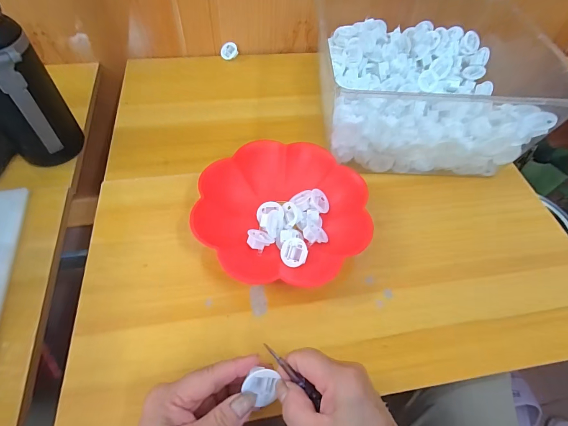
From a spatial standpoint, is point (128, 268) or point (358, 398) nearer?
point (358, 398)

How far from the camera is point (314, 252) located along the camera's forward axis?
0.372 meters

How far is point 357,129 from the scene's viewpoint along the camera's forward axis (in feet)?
1.325

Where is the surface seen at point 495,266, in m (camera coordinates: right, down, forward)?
(0.260, 0.066, 0.395)

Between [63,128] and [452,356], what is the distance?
537 millimetres

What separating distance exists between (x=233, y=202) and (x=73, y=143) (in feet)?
0.829

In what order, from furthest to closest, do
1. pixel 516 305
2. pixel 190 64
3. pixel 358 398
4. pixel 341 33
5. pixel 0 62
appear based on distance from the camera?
1. pixel 190 64
2. pixel 341 33
3. pixel 516 305
4. pixel 0 62
5. pixel 358 398

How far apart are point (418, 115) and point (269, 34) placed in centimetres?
32.1

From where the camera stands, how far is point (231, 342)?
0.325 meters

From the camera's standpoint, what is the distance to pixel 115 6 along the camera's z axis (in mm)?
536

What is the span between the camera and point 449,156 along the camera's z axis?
0.433 metres

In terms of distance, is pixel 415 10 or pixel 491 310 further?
pixel 415 10

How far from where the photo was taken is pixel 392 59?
0.515m

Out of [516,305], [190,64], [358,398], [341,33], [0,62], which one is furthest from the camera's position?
[190,64]

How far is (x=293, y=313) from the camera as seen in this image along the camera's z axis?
34.4cm

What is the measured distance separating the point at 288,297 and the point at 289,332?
0.119ft

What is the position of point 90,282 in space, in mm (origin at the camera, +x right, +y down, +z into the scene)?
(-209, 75, 346)

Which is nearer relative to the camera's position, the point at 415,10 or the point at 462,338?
the point at 462,338

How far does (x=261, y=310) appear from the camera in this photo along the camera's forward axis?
1.121 ft

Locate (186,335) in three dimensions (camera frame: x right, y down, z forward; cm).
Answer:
(-9.8, 12.2, 31.9)

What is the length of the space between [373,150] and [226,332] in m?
0.284

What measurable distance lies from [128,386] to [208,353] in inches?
2.90

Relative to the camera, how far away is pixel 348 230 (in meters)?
0.376
